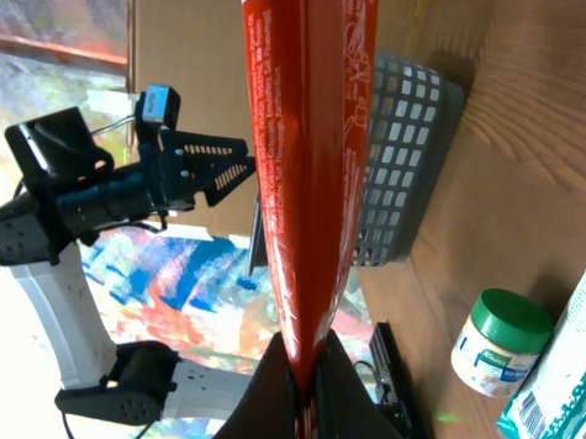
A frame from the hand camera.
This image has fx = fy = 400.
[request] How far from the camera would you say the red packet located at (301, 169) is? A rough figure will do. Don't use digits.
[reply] seven centimetres
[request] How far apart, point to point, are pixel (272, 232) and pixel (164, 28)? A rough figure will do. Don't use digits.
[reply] ninety centimetres
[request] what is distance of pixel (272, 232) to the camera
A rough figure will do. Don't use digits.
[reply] eight centimetres
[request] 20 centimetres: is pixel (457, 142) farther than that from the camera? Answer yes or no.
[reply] yes
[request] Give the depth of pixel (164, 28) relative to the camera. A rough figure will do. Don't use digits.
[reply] eighty-four centimetres
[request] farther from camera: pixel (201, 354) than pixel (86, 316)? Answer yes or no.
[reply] yes
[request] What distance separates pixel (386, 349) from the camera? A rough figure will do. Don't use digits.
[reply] seventy centimetres
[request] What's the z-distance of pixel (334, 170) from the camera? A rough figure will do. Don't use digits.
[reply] eight centimetres
